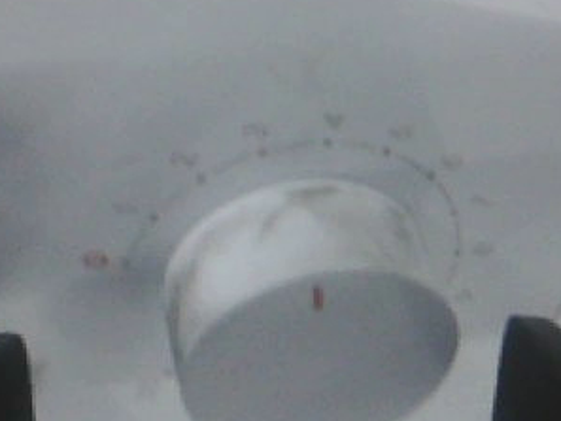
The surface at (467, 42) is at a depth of 114 mm.
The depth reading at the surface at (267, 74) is 110 mm.
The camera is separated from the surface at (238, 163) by 116 mm.
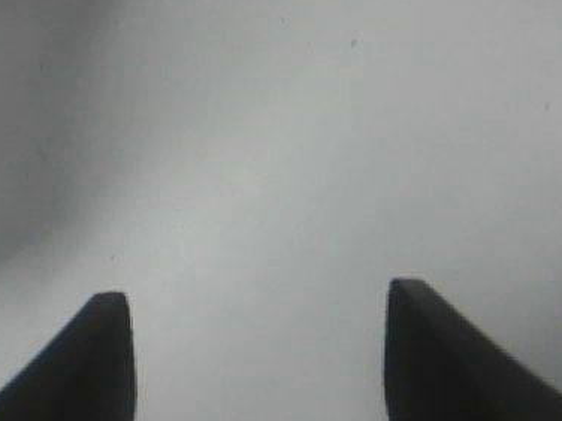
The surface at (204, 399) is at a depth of 278 mm.
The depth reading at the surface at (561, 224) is 264 mm.
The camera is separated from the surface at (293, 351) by 274 mm.
